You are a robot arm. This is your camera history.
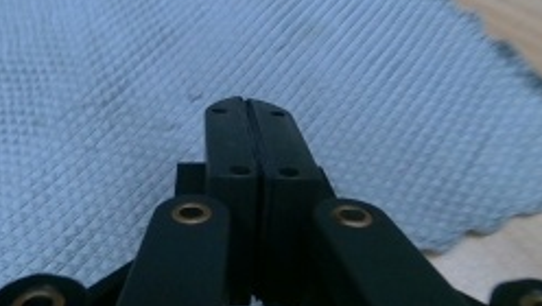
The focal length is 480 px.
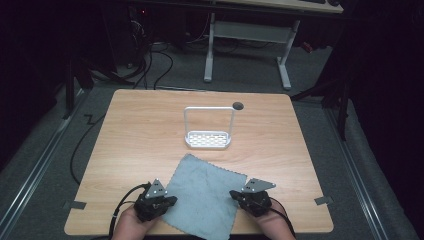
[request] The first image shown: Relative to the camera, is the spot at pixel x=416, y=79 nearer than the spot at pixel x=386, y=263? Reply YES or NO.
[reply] NO
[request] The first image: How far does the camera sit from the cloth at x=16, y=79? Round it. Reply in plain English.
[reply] Approximately 13 centimeters.
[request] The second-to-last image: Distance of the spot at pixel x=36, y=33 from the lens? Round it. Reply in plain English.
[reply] About 14 centimeters.
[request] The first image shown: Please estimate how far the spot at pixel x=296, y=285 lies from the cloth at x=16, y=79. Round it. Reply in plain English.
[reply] 10 centimeters
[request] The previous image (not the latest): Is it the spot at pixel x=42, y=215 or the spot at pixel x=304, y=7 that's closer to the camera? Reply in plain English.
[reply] The spot at pixel x=42, y=215 is in front.
